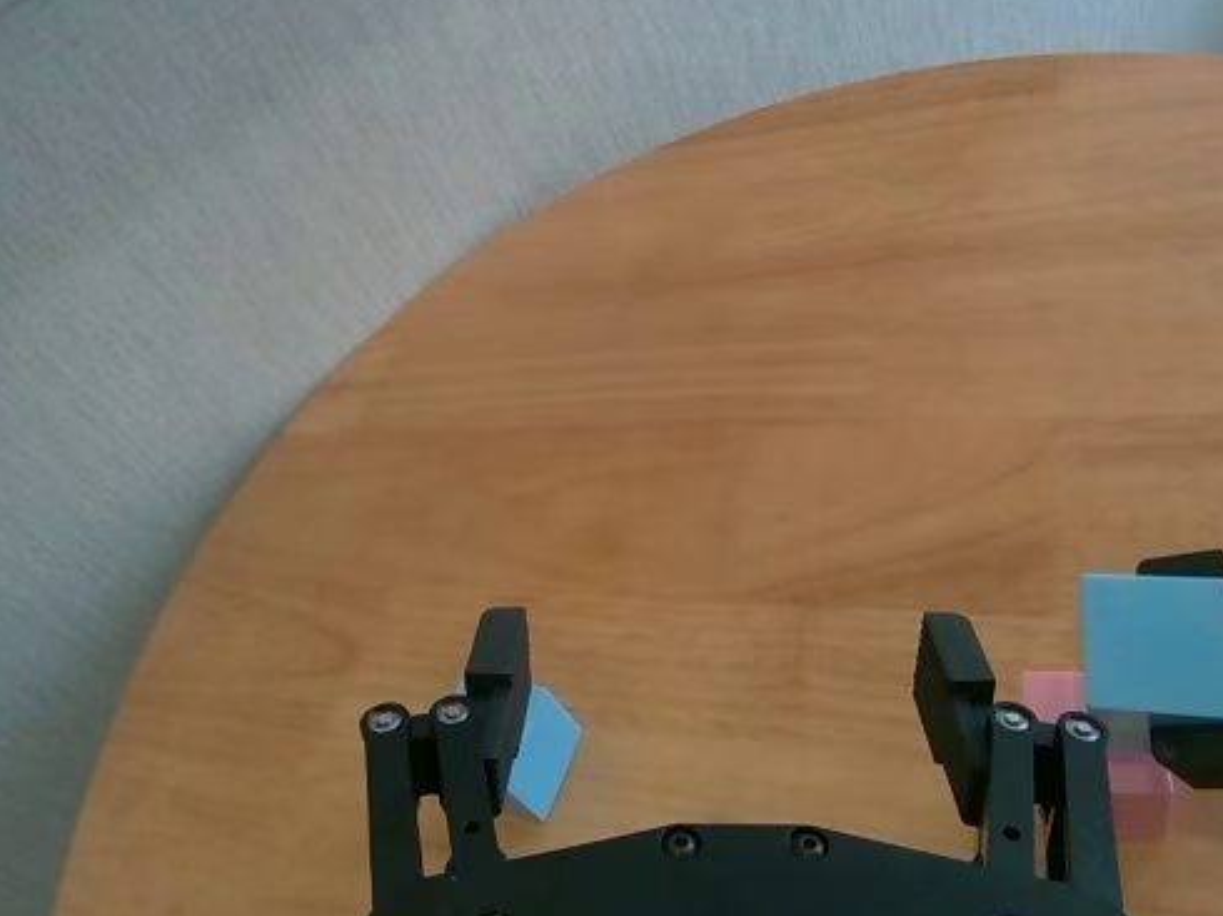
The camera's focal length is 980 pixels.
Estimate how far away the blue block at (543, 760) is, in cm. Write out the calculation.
Actual size ≈ 3.2 cm
Edges: (530, 813), (558, 705)
Size in pixels = √((558 - 530)² + (813 - 705)²) = 112 px
Depth = focal length × actual size / size in pixels = 980 × 3.2 / 112 = 28.0 cm
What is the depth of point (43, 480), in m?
0.415
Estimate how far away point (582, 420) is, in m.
0.408
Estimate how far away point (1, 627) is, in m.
0.422
